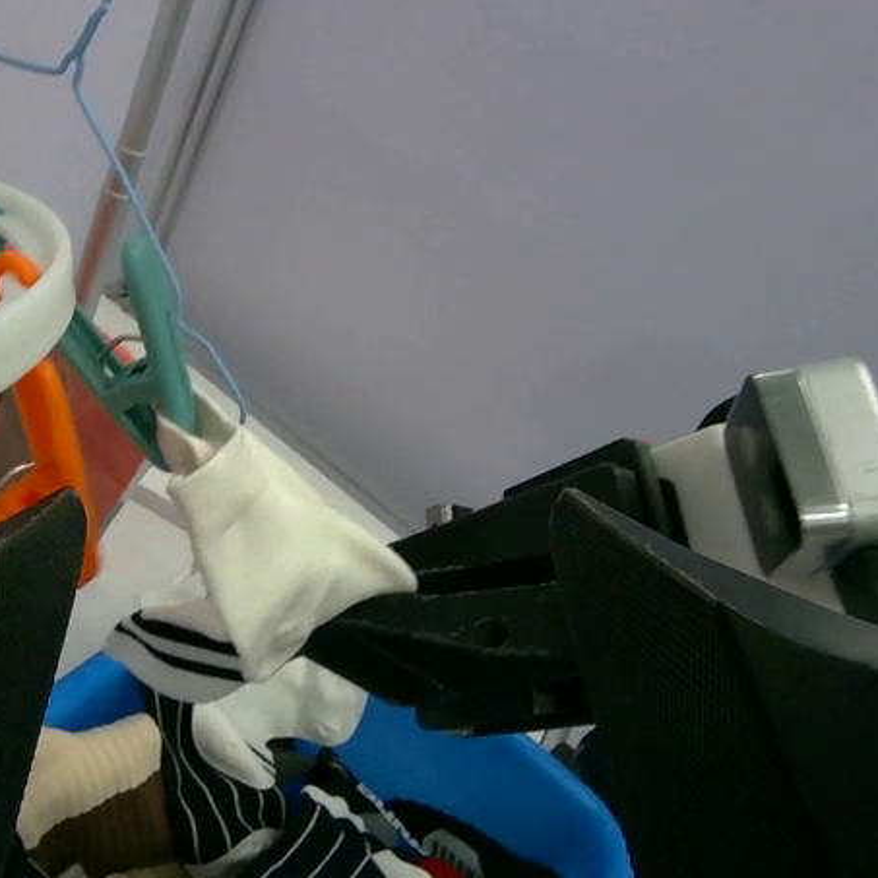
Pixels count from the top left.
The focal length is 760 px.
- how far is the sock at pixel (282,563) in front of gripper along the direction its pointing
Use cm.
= 1.5
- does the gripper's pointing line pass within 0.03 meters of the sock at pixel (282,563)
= no
